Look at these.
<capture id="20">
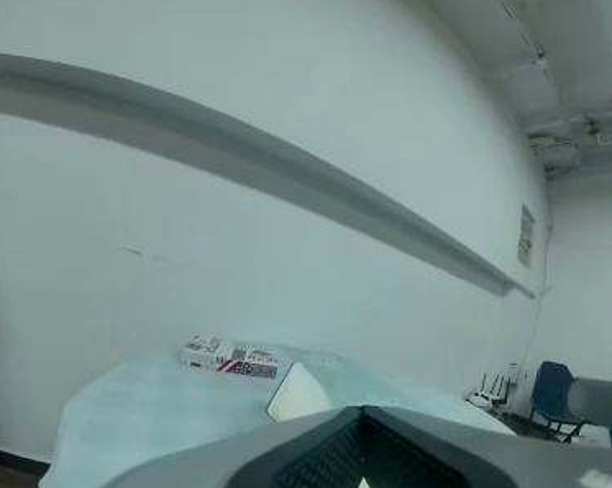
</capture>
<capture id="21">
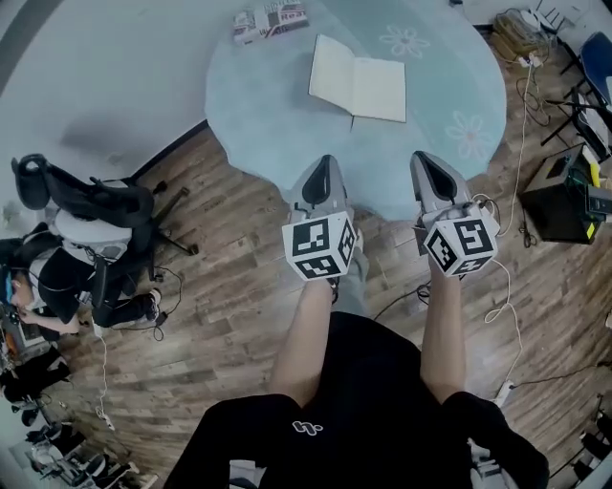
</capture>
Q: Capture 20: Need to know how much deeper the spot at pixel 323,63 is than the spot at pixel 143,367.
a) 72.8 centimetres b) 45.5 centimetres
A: b) 45.5 centimetres
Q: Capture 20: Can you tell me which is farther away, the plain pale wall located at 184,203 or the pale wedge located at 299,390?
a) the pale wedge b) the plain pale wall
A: b) the plain pale wall
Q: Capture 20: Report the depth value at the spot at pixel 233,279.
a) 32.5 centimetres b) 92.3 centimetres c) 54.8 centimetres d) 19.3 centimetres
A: b) 92.3 centimetres
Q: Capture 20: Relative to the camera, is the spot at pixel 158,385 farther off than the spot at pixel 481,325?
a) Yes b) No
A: b) No
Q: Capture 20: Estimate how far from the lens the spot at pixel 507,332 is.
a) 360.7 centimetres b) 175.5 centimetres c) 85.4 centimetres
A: b) 175.5 centimetres
